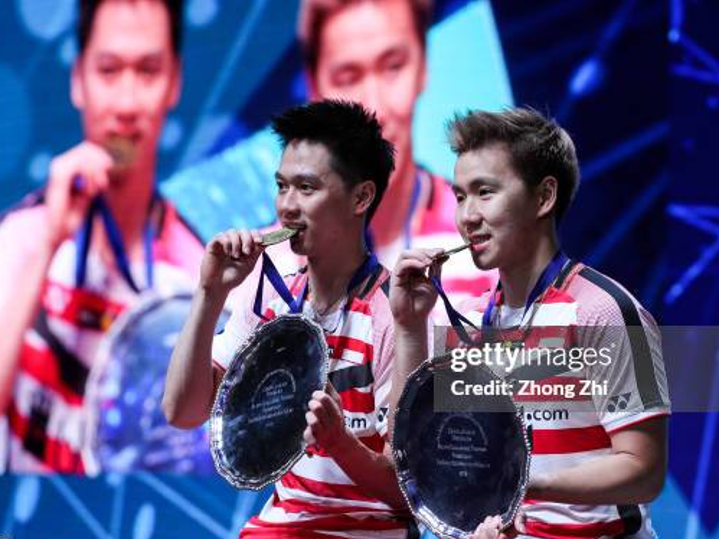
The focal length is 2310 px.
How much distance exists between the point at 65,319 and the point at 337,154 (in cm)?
368

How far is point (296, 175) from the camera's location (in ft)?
17.6

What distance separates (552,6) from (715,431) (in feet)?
5.15

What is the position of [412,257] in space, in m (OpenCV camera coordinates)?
(0.11, -0.03, 4.80)

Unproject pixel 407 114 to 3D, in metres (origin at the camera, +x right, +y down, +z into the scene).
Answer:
(0.17, -0.54, 8.05)

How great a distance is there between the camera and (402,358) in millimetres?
4906

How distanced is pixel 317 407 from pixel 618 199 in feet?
9.83

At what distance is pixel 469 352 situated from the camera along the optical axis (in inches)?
180

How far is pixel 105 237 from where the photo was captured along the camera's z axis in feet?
29.3

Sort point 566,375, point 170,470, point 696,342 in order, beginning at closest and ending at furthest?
1. point 566,375
2. point 696,342
3. point 170,470

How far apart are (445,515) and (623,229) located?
9.93ft

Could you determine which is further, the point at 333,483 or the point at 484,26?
the point at 484,26

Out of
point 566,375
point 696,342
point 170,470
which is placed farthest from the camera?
point 170,470

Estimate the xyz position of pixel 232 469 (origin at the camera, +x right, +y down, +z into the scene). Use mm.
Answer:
(-276, 434, 5011)

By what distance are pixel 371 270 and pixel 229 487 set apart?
10.2ft

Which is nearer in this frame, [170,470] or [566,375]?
[566,375]

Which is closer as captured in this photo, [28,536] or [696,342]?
[696,342]

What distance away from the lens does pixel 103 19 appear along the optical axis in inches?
360

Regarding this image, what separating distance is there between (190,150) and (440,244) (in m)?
1.39

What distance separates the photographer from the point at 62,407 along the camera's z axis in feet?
29.0

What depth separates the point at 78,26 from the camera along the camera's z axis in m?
9.23

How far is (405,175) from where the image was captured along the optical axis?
26.3 feet

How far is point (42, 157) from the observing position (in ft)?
30.4
